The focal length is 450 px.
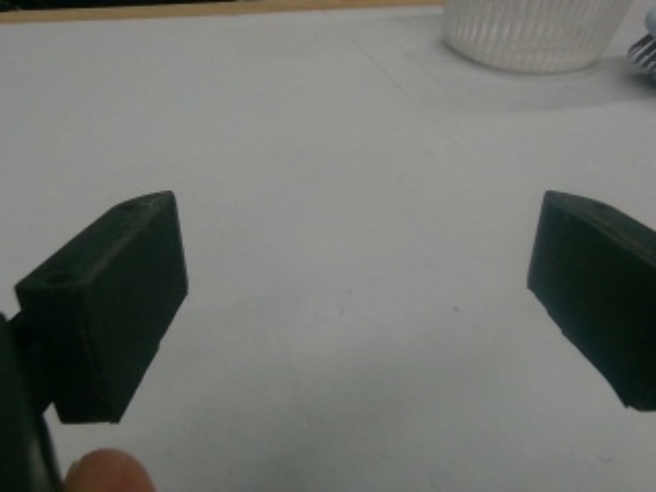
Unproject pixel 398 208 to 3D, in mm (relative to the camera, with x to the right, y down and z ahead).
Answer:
(32, -17, 202)

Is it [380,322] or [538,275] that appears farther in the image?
[380,322]

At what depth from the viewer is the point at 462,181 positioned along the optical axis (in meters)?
0.22

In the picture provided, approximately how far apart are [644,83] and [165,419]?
0.38m

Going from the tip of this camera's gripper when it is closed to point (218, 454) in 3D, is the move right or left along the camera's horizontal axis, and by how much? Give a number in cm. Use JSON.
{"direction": "left", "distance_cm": 3.7}

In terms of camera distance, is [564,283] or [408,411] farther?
[408,411]

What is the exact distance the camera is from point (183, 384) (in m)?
0.14

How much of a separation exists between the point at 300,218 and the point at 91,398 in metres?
0.13

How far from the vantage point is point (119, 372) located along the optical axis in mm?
75

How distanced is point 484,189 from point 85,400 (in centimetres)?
19.1

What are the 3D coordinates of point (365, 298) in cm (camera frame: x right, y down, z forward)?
(1.4, 1.9, 16.3)

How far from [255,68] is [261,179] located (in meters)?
0.12

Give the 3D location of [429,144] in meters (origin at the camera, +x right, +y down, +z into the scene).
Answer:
(0.055, -0.055, 0.242)

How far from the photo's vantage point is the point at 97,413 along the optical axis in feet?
0.24

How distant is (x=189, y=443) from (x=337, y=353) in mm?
51

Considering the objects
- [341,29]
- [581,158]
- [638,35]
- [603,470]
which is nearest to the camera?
[603,470]

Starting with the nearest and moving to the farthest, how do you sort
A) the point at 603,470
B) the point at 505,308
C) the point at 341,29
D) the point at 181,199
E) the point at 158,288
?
the point at 158,288 → the point at 603,470 → the point at 505,308 → the point at 181,199 → the point at 341,29

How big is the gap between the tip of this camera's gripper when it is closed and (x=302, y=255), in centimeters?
7.2

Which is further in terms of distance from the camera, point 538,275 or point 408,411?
point 408,411

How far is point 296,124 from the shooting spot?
249 mm

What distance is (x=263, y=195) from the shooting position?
20.2cm

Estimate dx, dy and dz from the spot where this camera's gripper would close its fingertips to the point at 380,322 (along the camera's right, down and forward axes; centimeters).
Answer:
(1.1, 3.2, 4.9)

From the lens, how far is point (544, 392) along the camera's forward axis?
140 millimetres

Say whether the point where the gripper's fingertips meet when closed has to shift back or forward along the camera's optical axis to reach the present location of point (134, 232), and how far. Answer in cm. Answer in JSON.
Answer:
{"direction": "back", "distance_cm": 2.6}

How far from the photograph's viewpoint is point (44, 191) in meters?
0.20

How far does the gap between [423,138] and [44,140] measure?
19.6 cm

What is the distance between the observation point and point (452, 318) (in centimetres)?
15.9
